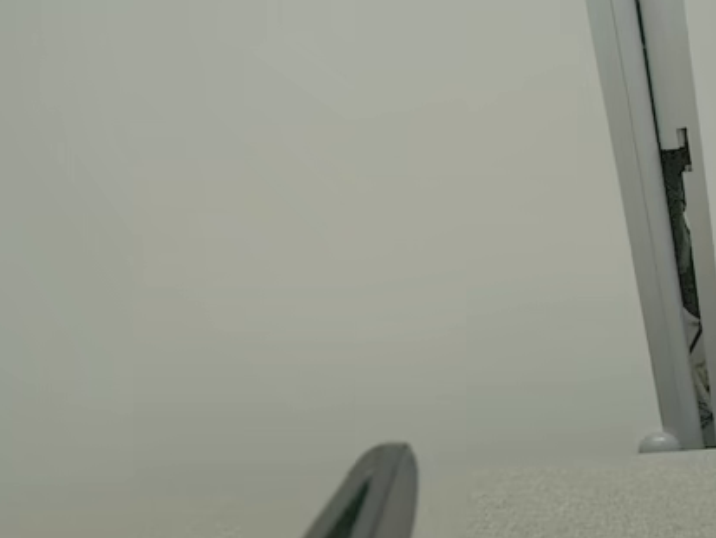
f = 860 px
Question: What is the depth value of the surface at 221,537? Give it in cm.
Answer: Maybe 49.0 centimetres.

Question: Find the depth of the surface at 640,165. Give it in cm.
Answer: The depth is 67.2 centimetres.

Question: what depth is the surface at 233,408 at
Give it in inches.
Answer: Roughly 34.4 inches.

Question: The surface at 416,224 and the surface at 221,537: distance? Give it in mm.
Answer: About 346 millimetres.

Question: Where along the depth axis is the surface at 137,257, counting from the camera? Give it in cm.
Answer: Somewhere near 86.1 centimetres.

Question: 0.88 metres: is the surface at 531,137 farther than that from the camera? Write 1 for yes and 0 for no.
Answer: 0

